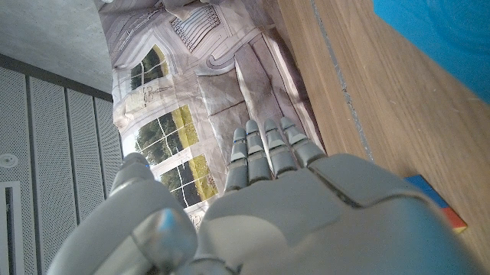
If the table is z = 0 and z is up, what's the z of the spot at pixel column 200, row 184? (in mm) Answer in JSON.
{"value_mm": 447}

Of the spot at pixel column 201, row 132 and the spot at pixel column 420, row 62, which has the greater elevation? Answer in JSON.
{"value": "spot at pixel column 201, row 132"}

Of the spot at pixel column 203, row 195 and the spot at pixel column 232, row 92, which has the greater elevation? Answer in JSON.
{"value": "spot at pixel column 203, row 195"}

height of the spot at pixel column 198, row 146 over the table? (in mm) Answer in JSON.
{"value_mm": 421}

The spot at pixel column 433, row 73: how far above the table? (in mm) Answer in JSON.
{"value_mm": 0}

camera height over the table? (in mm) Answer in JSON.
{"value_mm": 148}

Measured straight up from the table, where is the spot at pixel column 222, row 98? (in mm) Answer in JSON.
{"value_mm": 298}

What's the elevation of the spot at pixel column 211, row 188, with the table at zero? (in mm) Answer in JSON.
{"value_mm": 413}

